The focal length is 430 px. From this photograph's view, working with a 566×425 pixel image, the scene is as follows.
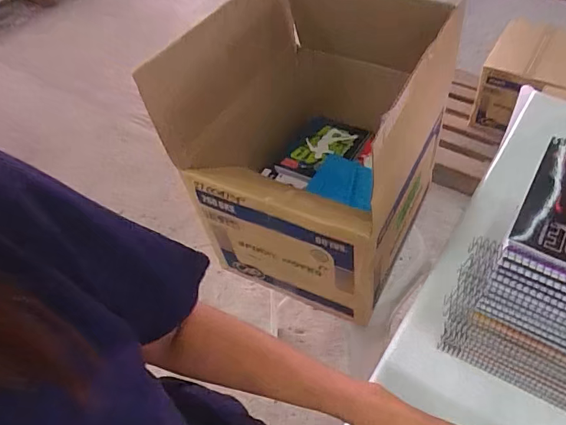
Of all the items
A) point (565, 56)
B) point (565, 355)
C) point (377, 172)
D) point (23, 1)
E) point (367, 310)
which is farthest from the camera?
point (23, 1)

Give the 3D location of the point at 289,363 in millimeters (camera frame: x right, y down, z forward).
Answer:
(9, 134, 379)

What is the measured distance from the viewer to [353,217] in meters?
0.662

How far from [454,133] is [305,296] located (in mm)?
1120

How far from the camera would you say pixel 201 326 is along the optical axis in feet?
1.303

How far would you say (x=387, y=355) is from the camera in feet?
1.728

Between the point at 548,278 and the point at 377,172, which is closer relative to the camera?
the point at 548,278

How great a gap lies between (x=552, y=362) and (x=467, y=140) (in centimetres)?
136.4

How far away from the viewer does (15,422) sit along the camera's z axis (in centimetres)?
19.1

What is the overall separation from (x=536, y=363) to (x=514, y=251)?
16.8 cm

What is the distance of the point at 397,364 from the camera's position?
51.8cm

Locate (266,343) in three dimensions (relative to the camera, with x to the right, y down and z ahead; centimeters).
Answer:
(-1.1, 11.8, 38.7)

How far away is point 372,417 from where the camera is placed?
0.342 meters

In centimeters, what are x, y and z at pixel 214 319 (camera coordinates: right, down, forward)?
(-5.7, 9.7, 39.8)

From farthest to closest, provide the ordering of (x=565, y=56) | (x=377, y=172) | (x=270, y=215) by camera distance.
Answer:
(x=565, y=56)
(x=270, y=215)
(x=377, y=172)

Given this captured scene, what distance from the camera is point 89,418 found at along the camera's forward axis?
0.218 m

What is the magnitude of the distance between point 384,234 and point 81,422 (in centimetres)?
51.3

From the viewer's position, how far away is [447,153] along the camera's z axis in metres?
1.656

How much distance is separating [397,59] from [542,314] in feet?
2.139

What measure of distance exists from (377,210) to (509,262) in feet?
0.735

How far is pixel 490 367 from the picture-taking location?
0.483 m

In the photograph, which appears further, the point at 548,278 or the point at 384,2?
the point at 384,2

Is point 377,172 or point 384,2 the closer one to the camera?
point 377,172
